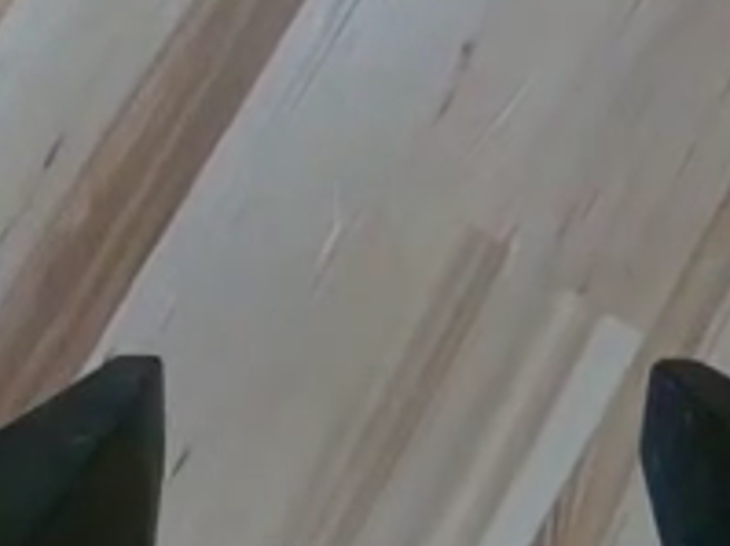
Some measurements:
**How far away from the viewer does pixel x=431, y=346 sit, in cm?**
approximately 22.0 centimeters

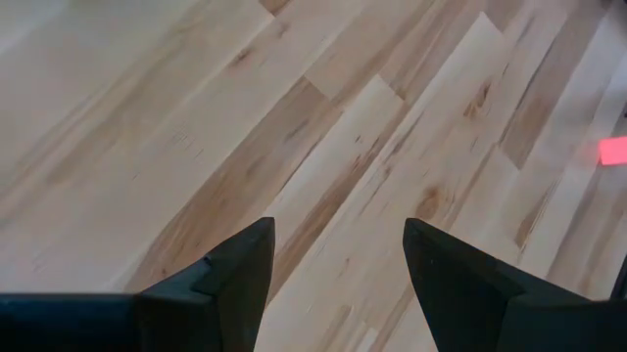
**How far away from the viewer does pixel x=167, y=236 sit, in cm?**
approximately 20.3 centimeters

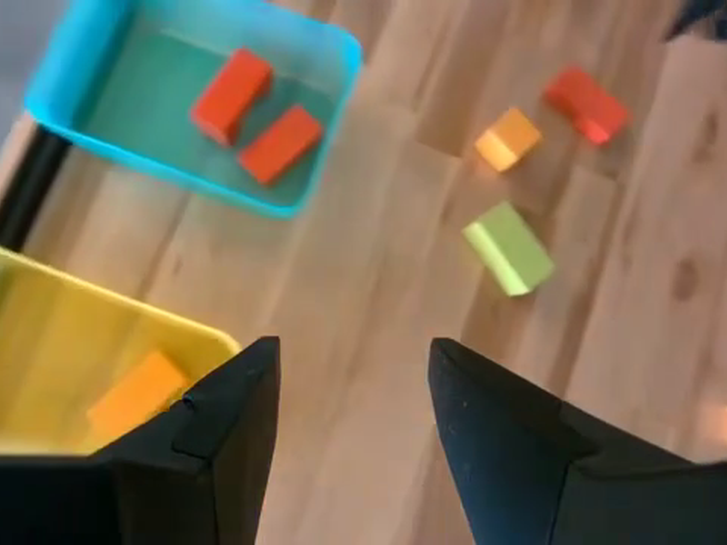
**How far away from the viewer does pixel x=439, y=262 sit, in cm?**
approximately 37.2 centimeters

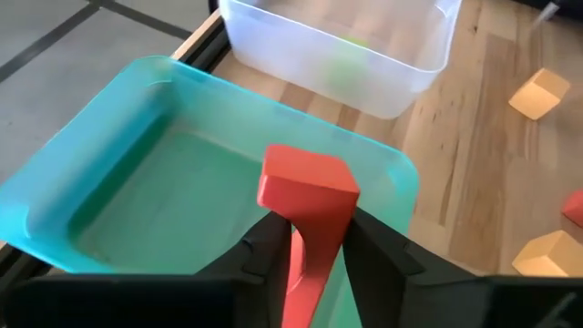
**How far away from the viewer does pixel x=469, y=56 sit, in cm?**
approximately 32.1 centimeters

